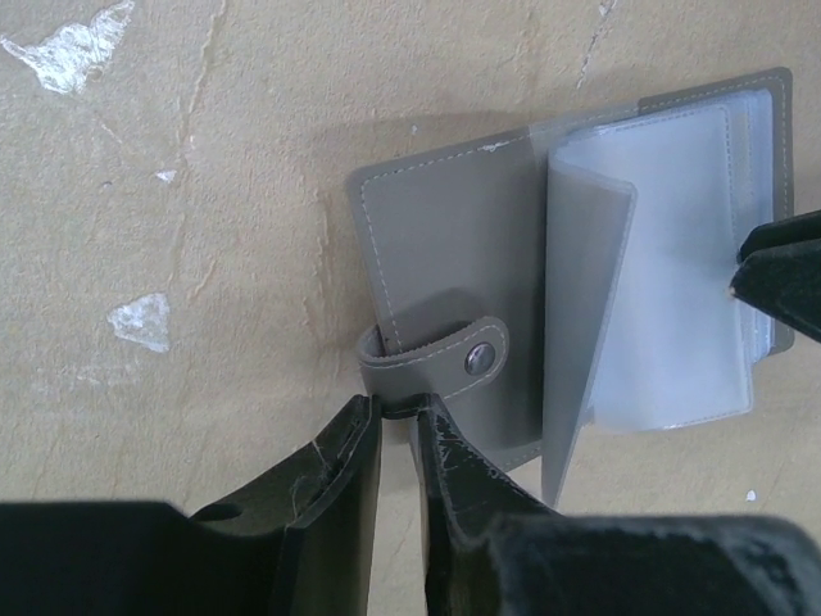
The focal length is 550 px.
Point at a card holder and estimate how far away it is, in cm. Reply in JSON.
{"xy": [508, 212], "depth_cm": 15.9}
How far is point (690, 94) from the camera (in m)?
0.18
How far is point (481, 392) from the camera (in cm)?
16.4
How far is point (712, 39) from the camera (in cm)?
17.6
